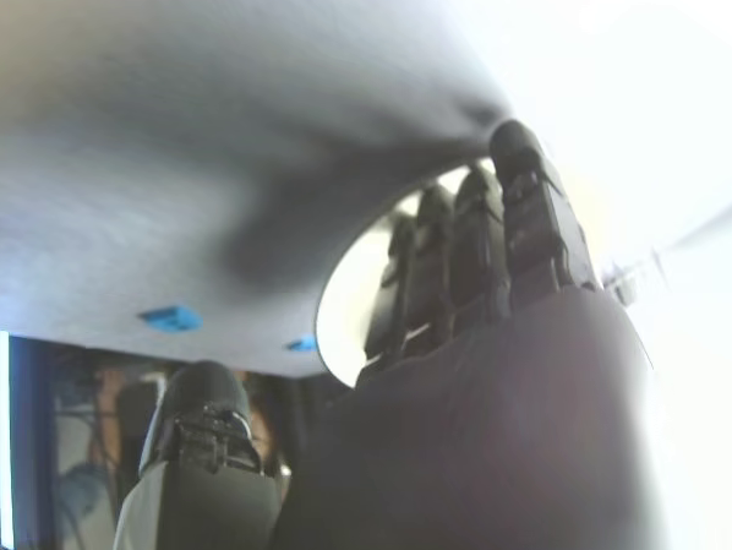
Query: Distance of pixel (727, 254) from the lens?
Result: Close to 16.4 inches.
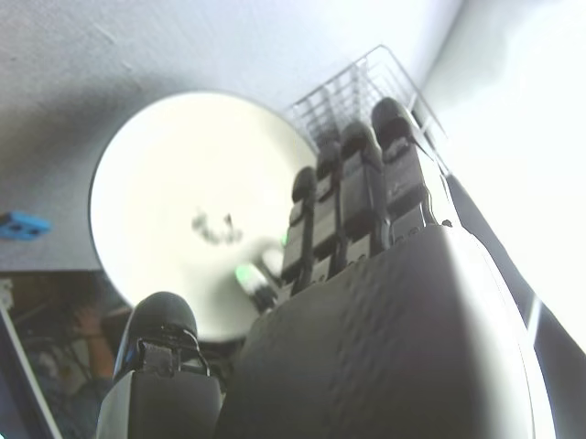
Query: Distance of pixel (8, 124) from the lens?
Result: Close to 7.3 inches.
